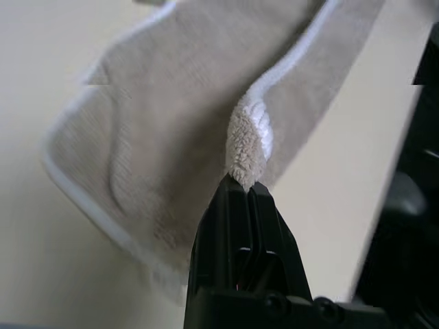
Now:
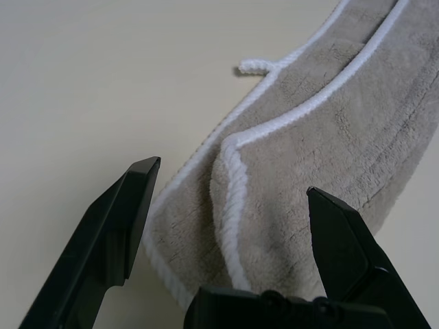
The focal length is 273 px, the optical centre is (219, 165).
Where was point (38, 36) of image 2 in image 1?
out of view
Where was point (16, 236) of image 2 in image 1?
out of view
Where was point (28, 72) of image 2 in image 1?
out of view
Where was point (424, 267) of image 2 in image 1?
[317, 190]
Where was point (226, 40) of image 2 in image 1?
out of view
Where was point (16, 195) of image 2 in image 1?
out of view
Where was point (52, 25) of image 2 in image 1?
out of view
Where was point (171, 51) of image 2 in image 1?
out of view
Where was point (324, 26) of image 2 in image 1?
out of view
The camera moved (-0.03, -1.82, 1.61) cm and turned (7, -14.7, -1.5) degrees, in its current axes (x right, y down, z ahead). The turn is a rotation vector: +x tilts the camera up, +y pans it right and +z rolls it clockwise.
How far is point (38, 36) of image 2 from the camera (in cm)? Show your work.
Same point in image 1: out of view, so can't triangulate
Depth by eye ≈ 20.6 cm
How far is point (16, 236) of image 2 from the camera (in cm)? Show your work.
Same point in image 1: out of view, so can't triangulate
Depth by eye ≈ 15.6 cm
